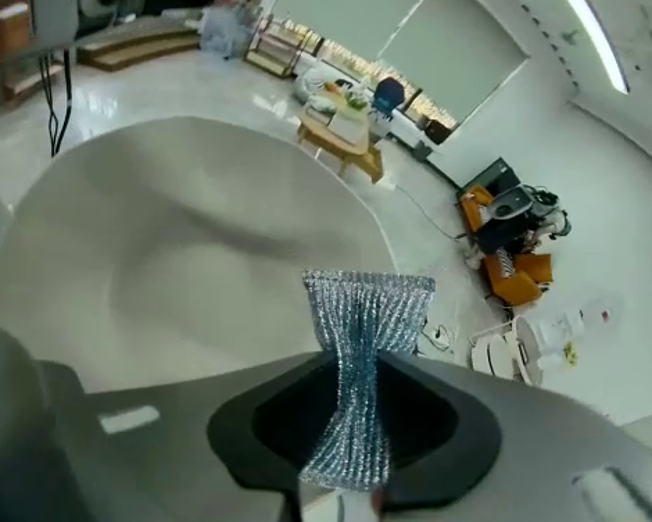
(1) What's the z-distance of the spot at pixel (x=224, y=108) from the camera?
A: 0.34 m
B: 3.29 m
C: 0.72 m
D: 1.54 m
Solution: D
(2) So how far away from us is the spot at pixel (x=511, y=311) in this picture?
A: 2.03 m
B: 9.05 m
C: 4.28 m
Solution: A
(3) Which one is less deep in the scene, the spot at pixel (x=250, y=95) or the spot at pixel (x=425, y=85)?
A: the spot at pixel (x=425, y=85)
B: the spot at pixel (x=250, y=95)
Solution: B
